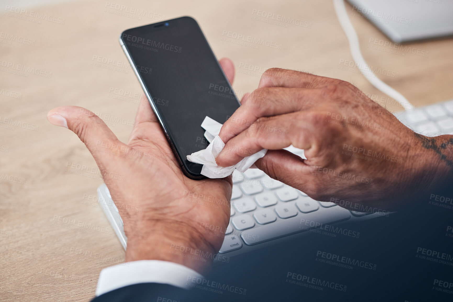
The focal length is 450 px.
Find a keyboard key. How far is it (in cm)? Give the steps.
Pixel: (294, 225)
Opposite edges: (242, 239), (348, 212)
Span in the image = sqrt((348 - 242)^2 + (239 - 212)^2) = 109 px
True span: about 9.4 cm
Depth = focal length * true span / span in the image = 450 * 9.4 / 109 = 38.8 cm
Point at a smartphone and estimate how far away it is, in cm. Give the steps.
Pixel: (180, 83)
Opposite edges: (159, 22), (203, 177)
Span in the image = sqrt((203 - 159)^2 + (177 - 22)^2) = 161 px
True span: about 15.0 cm
Depth = focal length * true span / span in the image = 450 * 15.0 / 161 = 41.9 cm
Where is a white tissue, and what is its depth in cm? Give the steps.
Pixel: (215, 151)
Opposite edges: (201, 126), (245, 170)
Span in the image = sqrt((245 - 201)^2 + (170 - 126)^2) = 62 px
True span: about 5.0 cm
Depth = focal length * true span / span in the image = 450 * 5.0 / 62 = 36.3 cm
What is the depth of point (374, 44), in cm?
54.9
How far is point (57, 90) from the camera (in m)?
0.464
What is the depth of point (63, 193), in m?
0.395
